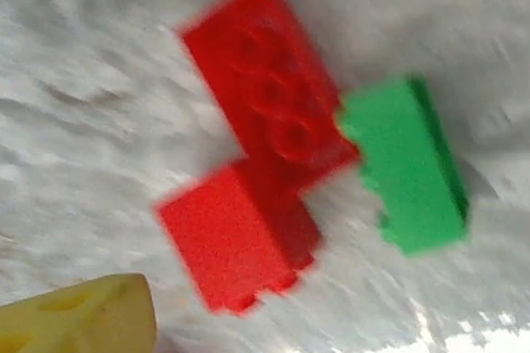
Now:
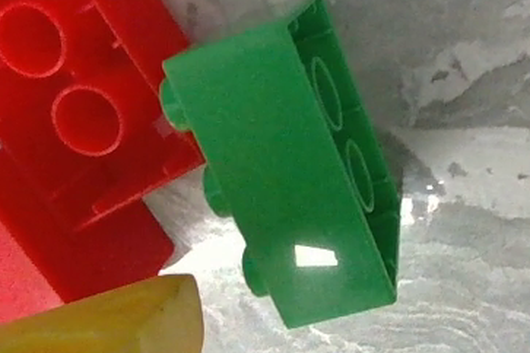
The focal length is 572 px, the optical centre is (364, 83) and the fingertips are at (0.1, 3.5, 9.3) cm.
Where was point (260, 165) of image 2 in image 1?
[395, 158]
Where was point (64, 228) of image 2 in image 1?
[275, 205]
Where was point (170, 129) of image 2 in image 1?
[339, 146]
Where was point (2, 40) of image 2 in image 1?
[255, 95]
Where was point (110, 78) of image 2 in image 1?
[307, 116]
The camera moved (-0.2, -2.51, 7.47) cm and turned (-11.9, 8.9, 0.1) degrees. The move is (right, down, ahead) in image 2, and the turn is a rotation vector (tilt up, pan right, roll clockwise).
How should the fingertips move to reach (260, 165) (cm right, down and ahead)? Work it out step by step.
Match in image 1: (395, 158)
Lens distortion: small
With the camera's turn undone = (395, 158) rotated by (11.9, -8.9, -0.1) degrees = (306, 39)
Parallax in y = 39 − 165 = -126 px
Pixels from centre = 39 − 83 = -44 px
Depth = (focal length × move down − pixels from centre × move ahead) ÷ parallax = (572 × (-2.51) − (-44) × 7.47) ÷ (-126) = (-1435.72 − (-328.68)) ÷ (-126) = -1107.04 ÷ (-126) = 8.8 cm
Right of the camera = (x − centre x) × depth ÷ focal length = (260 − 364) × 8.8 ÷ 572 = -1.6 cm
Down from the camera = (y − centre y) × depth ÷ focal length = (165 − 83) × 8.8 ÷ 572 = 1.3 cm
Offset = (right, down, depth) − fingertips = (-1.6, 1.3, 8.8) − (0.1, 3.5, 9.3) = (-1.7, -2.2, -0.5) cm
Between the fingers? no
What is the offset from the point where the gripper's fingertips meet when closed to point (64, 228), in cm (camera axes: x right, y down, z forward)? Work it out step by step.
Match in image 1: (275, 205)
Lens distortion: small
With the camera's turn undone = (275, 205) rotated by (11.9, -8.9, -0.1) degrees = (184, 87)
Parallax in y = 87 − 228 = -141 px
Pixels from centre = 87 − 83 = 4 px
Depth = (focal length × move down − pixels from centre × move ahead) ÷ parallax = (572 × (-2.51) − 4 × 7.47) ÷ (-141) = (-1435.72 − 29.88) ÷ (-141) = -1465.6 ÷ (-141) = 10.4 cm
Right of the camera = (x − centre x) × depth ÷ focal length = (64 − 364) × 10.4 ÷ 572 = -5.5 cm
Down from the camera = (y − centre y) × depth ÷ focal length = (228 − 83) × 10.4 ÷ 572 = 2.6 cm
Offset = (right, down, depth) − fingertips = (-5.5, 2.6, 10.4) − (0.1, 3.5, 9.3) = (-5.6, -0.9, 1.1) cm
Between the fingers? no
